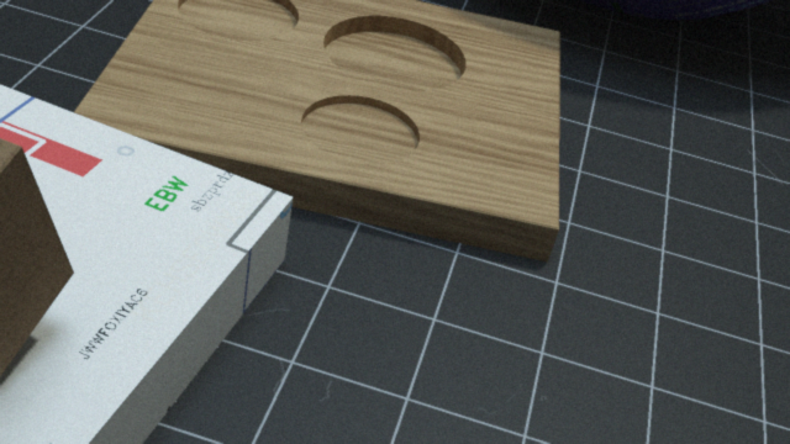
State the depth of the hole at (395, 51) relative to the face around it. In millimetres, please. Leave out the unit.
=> 7
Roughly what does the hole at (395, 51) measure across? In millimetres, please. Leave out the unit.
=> 51
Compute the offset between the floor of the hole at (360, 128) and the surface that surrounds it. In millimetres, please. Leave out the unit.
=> 3
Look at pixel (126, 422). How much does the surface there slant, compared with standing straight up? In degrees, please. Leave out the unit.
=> 0
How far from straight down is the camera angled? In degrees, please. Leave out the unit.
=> 51
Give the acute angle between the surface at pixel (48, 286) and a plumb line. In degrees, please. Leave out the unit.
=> 0
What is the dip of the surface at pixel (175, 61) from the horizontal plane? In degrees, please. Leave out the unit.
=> 0
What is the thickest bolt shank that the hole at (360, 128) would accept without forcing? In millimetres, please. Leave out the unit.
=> 38
